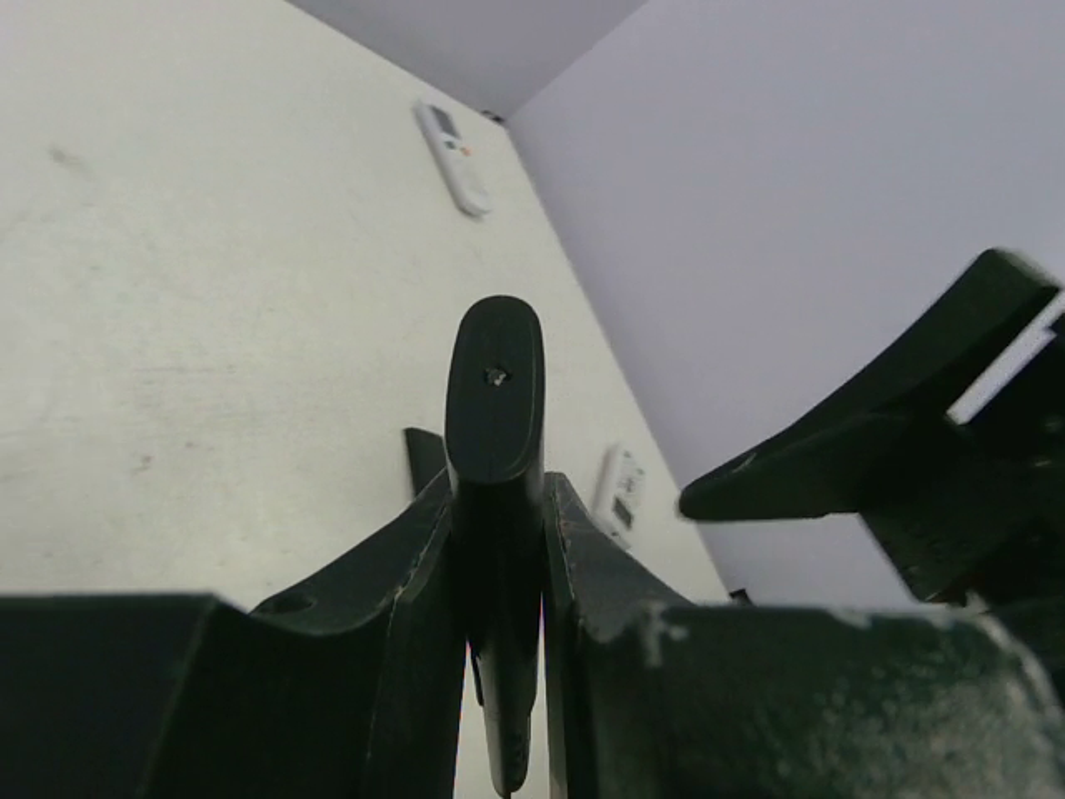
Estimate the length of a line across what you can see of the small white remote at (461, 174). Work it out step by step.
Actual size: about 13.8 cm
Edges: (429, 103), (481, 215)
Size in the image = sqrt((481 - 429)^2 + (215 - 103)^2) = 123 px
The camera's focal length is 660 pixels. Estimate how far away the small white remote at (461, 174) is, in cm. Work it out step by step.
Distance from the camera = focal length * actual size / size in the image = 660 * 13.8 / 123 = 74.0 cm
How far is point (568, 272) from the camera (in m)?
0.86
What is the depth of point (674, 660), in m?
0.03
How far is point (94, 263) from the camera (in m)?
0.33
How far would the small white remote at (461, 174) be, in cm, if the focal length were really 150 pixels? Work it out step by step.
Distance from the camera = focal length * actual size / size in the image = 150 * 13.8 / 123 = 16.8 cm
